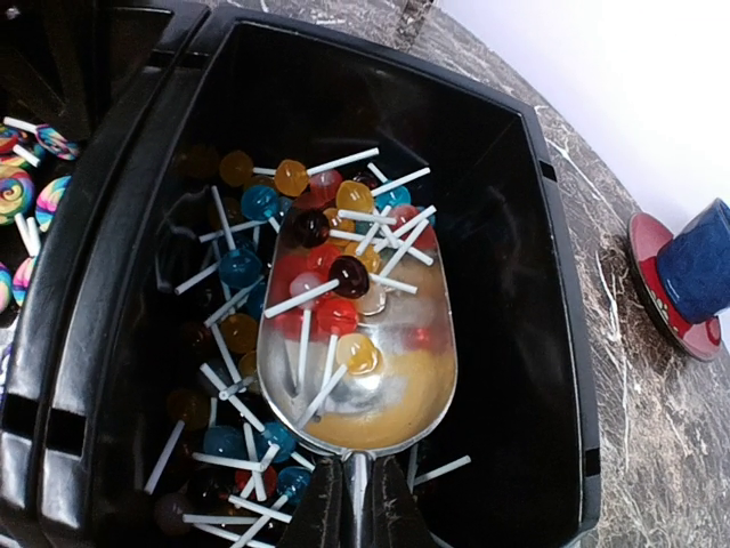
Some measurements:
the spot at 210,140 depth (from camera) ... 4.3 inches
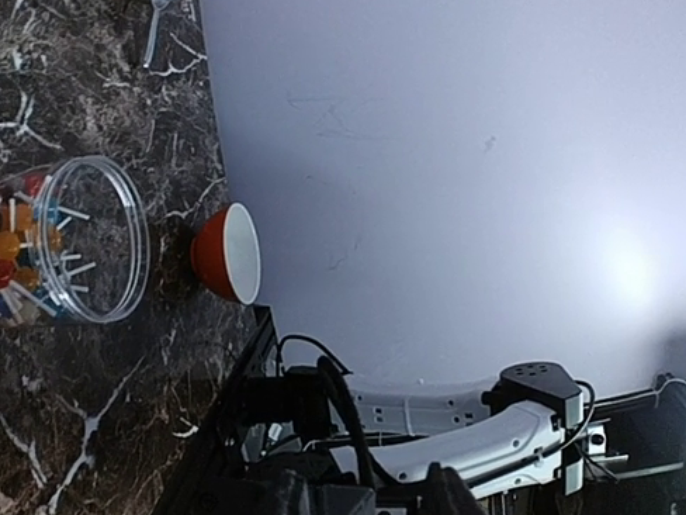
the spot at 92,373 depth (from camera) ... 12.9 inches
